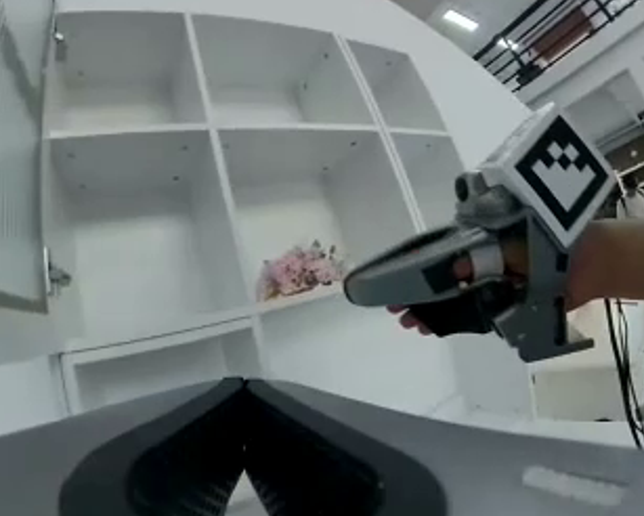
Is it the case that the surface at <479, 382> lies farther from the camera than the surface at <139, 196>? Yes
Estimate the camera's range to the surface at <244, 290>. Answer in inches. 17.8 in
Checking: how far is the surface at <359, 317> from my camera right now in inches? 33.2 in
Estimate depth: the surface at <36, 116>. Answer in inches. 11.0 in
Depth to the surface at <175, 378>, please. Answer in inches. 22.9 in
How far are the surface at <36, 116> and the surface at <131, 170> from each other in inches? 9.1 in
